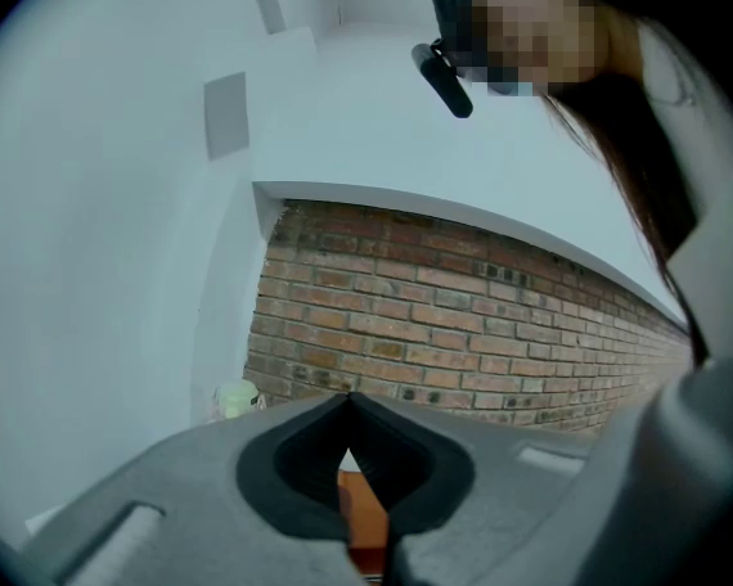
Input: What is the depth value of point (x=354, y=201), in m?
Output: 0.532 m
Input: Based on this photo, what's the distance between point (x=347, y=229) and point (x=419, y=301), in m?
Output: 0.312 m
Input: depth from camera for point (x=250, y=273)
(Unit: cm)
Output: 53.0 cm
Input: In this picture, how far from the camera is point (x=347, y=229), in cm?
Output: 59.6 cm
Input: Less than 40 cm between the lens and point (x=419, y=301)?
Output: No
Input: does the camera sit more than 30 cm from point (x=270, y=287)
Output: Yes
